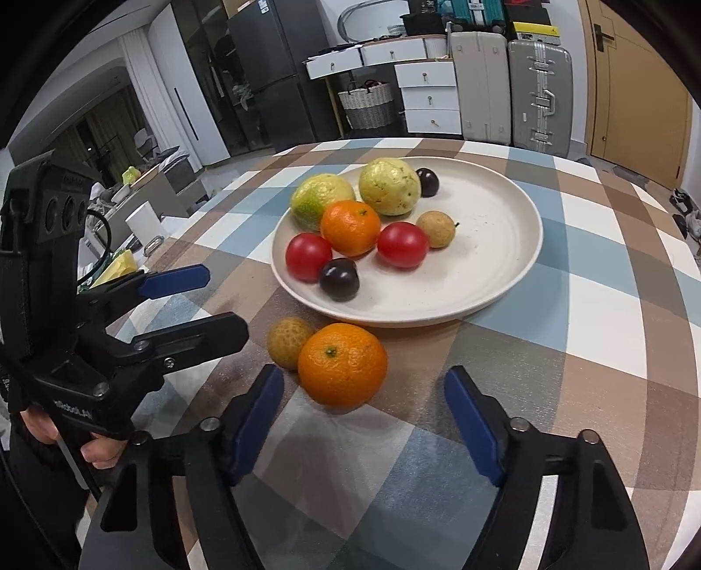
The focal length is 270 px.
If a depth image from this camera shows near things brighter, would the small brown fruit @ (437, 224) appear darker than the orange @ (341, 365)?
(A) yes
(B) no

A

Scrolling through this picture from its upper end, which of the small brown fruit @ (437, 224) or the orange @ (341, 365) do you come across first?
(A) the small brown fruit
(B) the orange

A

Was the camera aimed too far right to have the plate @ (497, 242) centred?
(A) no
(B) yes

A

